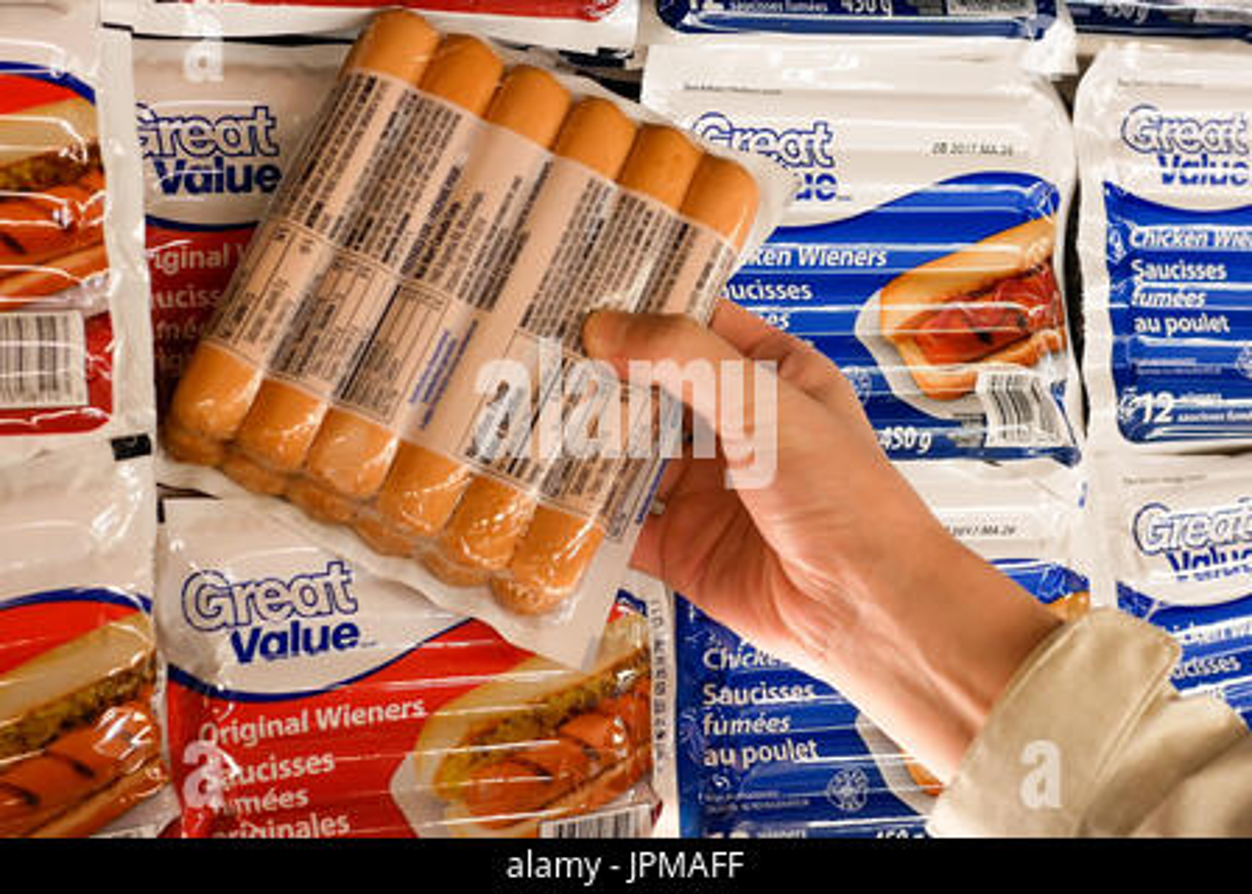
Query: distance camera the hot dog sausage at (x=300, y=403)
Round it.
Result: 44 centimetres
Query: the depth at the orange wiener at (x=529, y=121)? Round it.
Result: 45 centimetres
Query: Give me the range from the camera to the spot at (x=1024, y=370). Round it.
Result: 53 centimetres
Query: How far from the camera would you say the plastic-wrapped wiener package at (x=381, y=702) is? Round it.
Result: 48 centimetres
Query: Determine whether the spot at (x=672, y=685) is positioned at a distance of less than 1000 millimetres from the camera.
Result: Yes
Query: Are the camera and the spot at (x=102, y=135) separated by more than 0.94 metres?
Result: No
